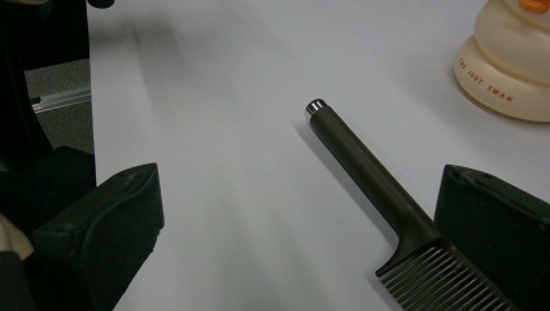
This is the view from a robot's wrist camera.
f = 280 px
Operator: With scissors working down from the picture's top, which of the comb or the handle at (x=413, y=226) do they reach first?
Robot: the handle
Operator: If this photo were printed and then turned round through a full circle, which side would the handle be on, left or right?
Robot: right
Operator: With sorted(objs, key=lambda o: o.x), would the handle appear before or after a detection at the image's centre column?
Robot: after
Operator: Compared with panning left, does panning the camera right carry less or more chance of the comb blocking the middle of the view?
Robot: more
